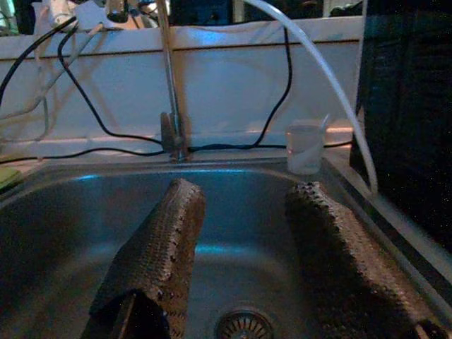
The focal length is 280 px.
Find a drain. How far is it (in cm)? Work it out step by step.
Pixel: (244, 325)
Opposite edges: (217, 324), (271, 324)
Span in pixels = 271 - 217 = 54 px
Physical span: about 8.0 cm
Distance = focal length * physical span / span in pixels = 280 * 8.0 / 54 = 41.5 cm
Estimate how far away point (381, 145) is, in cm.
35.8
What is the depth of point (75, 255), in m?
0.51
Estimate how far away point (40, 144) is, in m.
0.59
